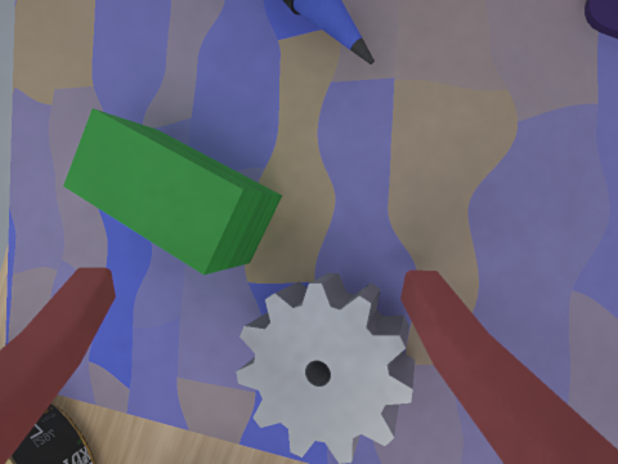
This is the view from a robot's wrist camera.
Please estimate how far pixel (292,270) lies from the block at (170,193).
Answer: Around 4.7 centimeters, point to point.
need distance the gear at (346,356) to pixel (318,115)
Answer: I'd say 7.3 centimeters.
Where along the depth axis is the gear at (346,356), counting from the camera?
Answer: Approximately 11.1 centimeters.
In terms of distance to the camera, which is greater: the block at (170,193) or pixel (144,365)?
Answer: Pixel (144,365) is further away.
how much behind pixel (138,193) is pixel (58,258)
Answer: My estimate is 4.8 centimeters.
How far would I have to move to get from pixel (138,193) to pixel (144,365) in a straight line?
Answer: Somewhere around 7.3 centimeters.
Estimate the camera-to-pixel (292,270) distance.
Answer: I'd estimate 13.9 centimeters.
